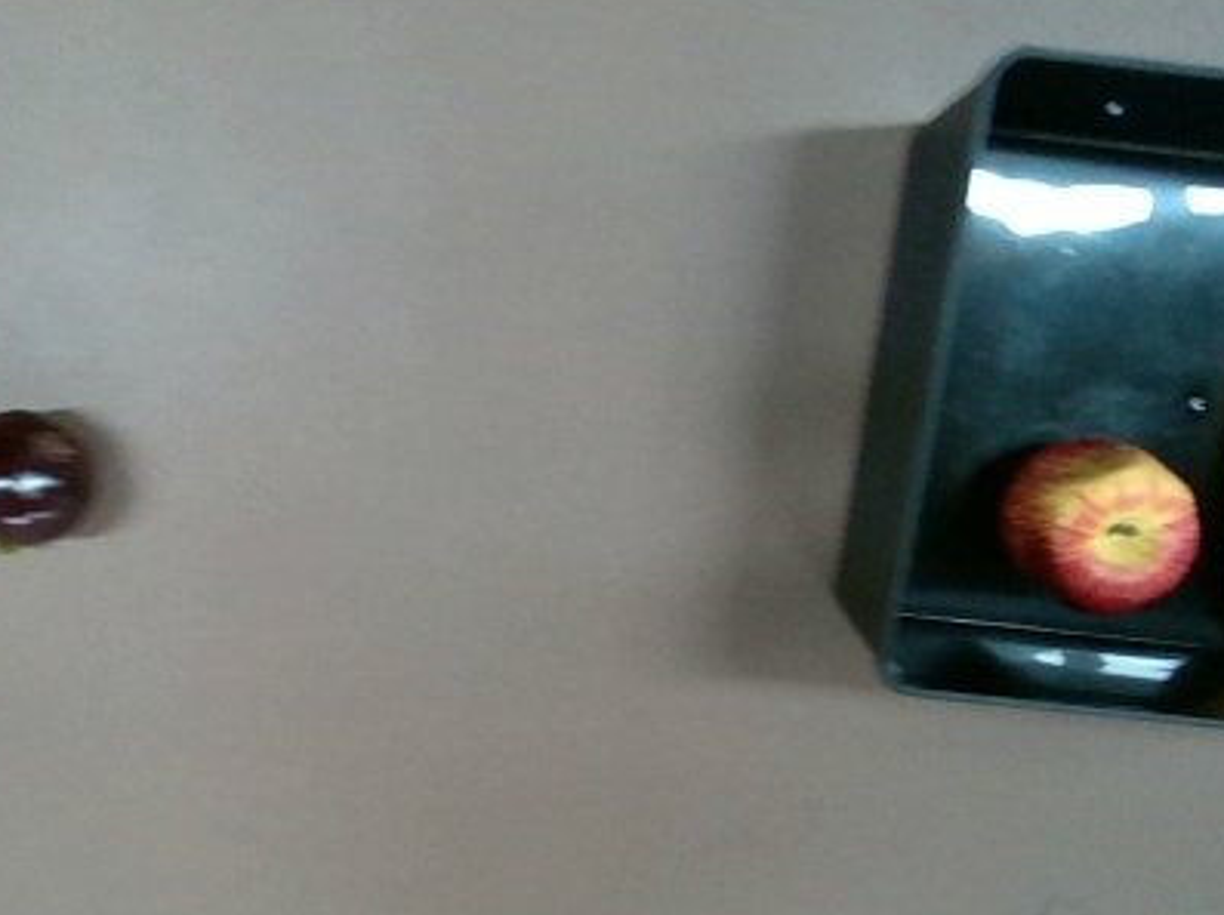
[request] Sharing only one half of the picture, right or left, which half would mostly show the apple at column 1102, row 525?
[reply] Right
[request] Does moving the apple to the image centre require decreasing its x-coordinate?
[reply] Yes
